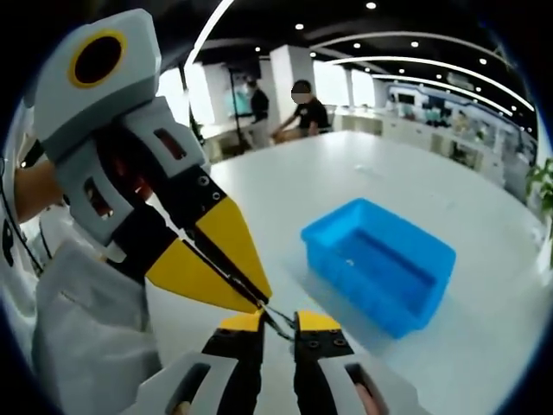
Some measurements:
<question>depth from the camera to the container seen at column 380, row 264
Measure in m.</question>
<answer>0.219</answer>
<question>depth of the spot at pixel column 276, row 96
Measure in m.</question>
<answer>3.440</answer>
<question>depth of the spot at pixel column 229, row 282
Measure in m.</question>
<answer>0.075</answer>
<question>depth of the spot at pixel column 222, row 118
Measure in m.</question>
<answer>3.287</answer>
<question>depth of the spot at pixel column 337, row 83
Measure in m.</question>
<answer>3.620</answer>
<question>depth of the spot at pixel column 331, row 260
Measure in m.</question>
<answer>0.192</answer>
